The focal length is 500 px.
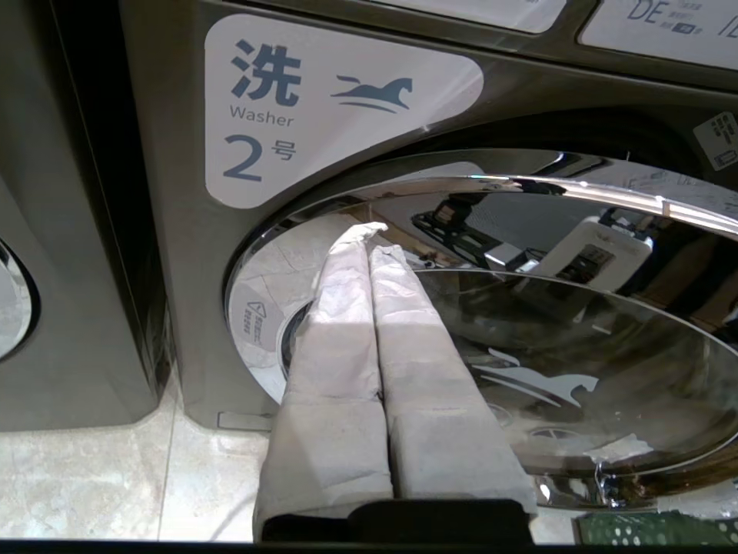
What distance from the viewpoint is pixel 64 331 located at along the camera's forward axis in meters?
0.558

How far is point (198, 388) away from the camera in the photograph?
74.8cm

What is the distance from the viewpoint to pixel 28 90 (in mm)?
292

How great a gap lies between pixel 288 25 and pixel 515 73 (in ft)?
0.407

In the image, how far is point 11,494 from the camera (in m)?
0.821

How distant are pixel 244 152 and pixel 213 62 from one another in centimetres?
6.8

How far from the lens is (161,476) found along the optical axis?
89.9 centimetres

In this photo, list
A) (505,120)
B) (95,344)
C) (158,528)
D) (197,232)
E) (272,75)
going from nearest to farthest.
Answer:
(272,75) < (505,120) < (197,232) < (95,344) < (158,528)

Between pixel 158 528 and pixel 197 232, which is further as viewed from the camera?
pixel 158 528

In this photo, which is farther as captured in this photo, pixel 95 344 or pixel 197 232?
pixel 95 344

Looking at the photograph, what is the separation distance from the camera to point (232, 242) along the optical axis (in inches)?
16.16

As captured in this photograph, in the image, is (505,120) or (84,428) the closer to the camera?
(505,120)

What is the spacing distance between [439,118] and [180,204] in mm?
203

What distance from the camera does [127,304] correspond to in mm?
581

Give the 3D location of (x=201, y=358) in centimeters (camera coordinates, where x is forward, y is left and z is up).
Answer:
(64.0, 22.5, -10.7)

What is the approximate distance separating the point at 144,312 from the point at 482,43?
21.80 inches

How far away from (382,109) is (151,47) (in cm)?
13.2

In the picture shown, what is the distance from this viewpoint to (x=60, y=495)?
0.841 metres

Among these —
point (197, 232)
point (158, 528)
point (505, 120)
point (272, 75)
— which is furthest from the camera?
point (158, 528)

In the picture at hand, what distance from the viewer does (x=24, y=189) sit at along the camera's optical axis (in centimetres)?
35.1

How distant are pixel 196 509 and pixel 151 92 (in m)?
0.826

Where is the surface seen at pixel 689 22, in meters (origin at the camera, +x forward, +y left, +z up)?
(0.263, -0.156, 0.124)

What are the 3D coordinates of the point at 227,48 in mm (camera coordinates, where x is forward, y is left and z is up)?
(252, 74, 118)
